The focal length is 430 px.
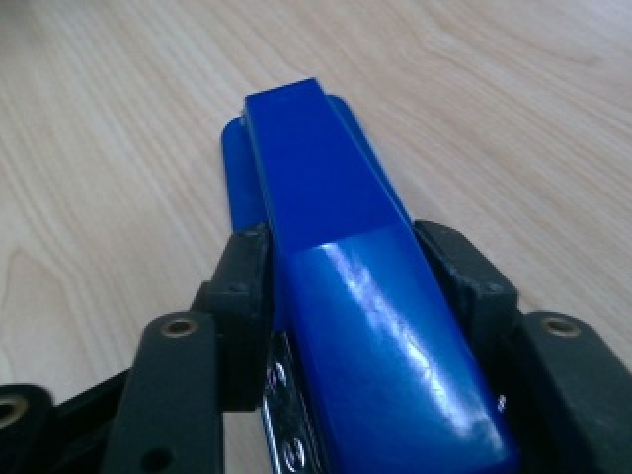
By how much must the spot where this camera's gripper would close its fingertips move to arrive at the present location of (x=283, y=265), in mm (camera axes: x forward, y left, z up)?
(-30, 13, 1)

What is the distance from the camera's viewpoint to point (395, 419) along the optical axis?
64mm

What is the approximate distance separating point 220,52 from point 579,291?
17.0 centimetres

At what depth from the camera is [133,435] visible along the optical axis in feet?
0.160

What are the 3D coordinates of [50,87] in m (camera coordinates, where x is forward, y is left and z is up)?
(0.191, 0.120, 0.067)

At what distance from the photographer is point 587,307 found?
124 mm

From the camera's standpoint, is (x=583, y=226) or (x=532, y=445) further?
(x=583, y=226)

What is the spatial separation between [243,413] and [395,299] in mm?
63

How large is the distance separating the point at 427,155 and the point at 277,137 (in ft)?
0.207

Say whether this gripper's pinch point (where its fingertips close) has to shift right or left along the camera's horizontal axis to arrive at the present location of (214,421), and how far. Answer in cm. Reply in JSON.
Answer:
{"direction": "left", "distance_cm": 1.9}

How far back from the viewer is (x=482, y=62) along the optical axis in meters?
0.176

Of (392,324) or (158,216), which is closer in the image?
(392,324)

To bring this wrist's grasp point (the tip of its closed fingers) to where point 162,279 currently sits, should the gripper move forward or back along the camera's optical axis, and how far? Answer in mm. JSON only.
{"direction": "forward", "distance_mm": 26}

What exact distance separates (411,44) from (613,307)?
128mm

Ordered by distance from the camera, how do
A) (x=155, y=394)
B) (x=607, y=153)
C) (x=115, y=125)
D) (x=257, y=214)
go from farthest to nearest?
(x=115, y=125) → (x=607, y=153) → (x=257, y=214) → (x=155, y=394)

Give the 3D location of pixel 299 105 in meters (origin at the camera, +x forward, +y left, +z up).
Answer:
(0.131, 0.005, 0.040)

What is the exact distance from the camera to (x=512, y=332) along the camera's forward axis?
0.235 ft

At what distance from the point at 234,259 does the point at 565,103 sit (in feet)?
0.478

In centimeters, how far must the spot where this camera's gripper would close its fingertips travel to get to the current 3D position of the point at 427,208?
4.6

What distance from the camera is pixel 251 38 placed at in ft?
0.644

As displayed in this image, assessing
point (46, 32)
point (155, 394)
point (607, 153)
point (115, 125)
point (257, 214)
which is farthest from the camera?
point (46, 32)

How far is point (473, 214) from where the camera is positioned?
0.141 metres

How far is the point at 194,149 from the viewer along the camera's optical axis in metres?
0.165

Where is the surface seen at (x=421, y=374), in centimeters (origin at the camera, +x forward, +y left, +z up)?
(6.8, -1.7, -2.2)

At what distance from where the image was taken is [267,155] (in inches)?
4.35

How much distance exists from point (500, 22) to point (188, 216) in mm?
157
